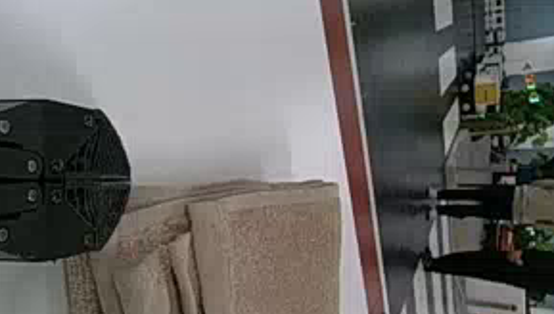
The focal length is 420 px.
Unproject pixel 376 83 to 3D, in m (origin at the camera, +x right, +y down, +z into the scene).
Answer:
(0.812, -0.598, 3.446)

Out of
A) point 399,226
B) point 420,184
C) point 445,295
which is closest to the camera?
point 399,226

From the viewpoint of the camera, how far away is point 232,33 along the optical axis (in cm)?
32.2

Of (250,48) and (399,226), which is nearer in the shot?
(250,48)

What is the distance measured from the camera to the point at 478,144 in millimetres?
8572

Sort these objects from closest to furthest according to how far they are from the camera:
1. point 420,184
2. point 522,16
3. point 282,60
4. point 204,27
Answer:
point 204,27, point 282,60, point 420,184, point 522,16

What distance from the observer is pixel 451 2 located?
736.9cm

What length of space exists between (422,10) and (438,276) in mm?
3457

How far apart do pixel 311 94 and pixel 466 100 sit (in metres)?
8.60

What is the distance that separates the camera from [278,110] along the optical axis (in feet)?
1.23

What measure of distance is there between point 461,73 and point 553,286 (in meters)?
5.37

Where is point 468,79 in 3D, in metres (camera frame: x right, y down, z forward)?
(3.750, -1.512, 8.272)

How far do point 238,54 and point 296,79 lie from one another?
8.7 centimetres

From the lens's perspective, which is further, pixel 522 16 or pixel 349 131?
pixel 522 16

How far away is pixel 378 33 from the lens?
3.56m

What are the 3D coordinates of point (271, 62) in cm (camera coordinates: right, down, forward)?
(-0.5, -8.1, 36.3)

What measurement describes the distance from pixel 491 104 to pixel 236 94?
339.64 inches

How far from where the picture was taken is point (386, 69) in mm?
3731

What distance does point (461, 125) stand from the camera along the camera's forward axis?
26.352 feet

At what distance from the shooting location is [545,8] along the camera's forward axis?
12282 mm

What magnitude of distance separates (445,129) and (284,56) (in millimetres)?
6845

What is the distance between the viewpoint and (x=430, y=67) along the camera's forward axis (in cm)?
569.8

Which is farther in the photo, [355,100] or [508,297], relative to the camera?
[508,297]
